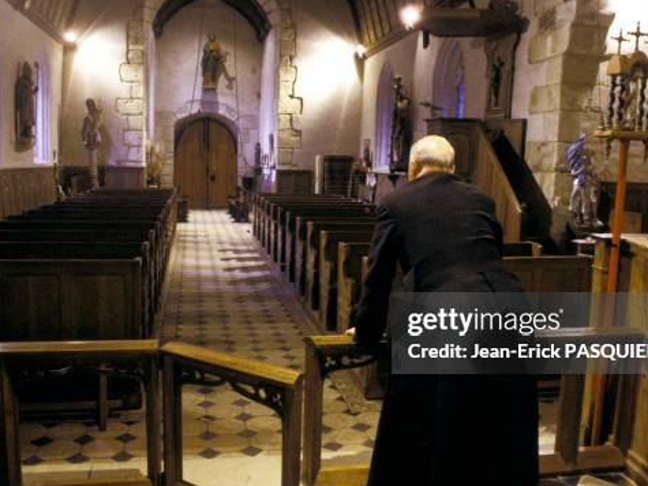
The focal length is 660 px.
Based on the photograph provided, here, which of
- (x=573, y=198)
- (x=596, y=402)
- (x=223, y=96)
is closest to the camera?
(x=596, y=402)

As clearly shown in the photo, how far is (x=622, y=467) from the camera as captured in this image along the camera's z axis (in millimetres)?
3354

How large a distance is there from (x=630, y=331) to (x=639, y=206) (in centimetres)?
557

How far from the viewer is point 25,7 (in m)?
11.7

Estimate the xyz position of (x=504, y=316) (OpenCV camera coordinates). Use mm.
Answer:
(627, 254, 2308)

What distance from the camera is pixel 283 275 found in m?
9.27

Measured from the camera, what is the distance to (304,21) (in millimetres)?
16736

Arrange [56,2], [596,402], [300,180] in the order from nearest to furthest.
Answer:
[596,402], [56,2], [300,180]

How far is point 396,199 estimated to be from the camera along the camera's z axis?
7.86ft

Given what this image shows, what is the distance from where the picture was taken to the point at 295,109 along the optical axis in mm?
16984

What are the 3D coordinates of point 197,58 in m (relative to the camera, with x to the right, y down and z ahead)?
(-3.95, -5.75, 20.46)

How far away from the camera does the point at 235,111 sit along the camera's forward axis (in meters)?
20.8

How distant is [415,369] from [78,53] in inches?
615

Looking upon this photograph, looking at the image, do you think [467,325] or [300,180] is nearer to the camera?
[467,325]

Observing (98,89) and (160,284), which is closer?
(160,284)

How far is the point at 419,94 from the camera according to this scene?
42.4 feet

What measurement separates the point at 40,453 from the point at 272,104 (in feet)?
50.0

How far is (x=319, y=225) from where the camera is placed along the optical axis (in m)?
7.17

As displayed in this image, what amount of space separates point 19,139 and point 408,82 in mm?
7644

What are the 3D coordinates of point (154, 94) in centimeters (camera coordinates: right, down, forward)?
(-514, -449, 1996)

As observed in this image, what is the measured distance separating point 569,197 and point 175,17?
15.8 metres

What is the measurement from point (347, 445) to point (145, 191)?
9.87 meters

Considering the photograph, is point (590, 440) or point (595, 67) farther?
point (595, 67)
